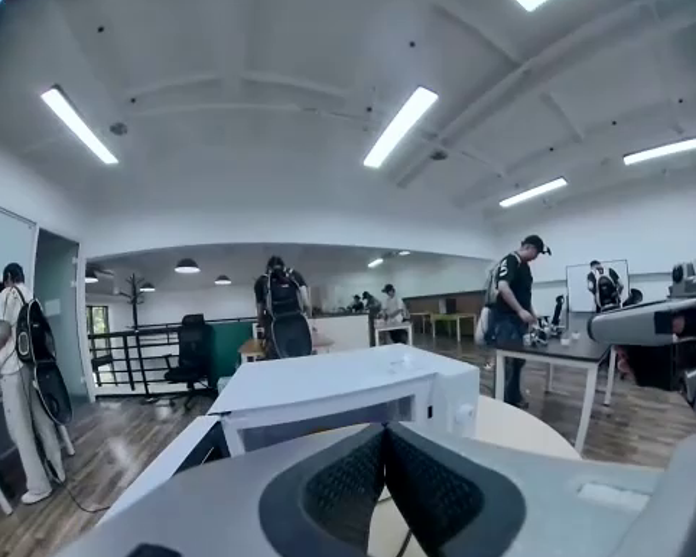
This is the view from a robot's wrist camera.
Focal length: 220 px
From the lens, the surface at (507, 150) is about 9 feet away.
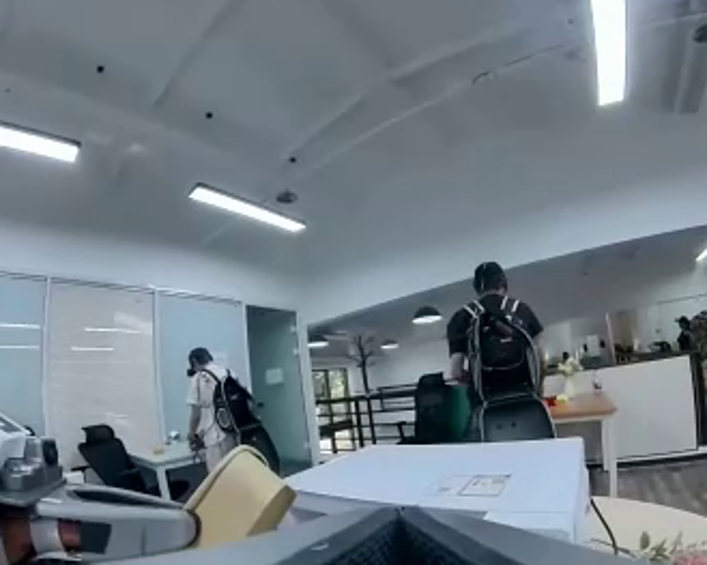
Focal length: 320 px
From the lens, the surface at (138, 123) is about 9 feet away.
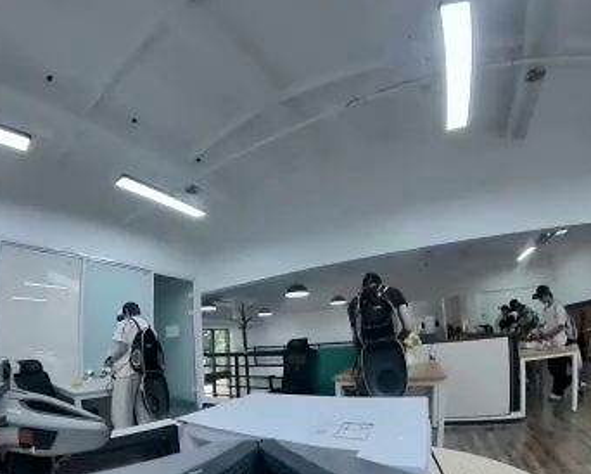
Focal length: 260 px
From the lens, the surface at (337, 230) is about 13 feet away.
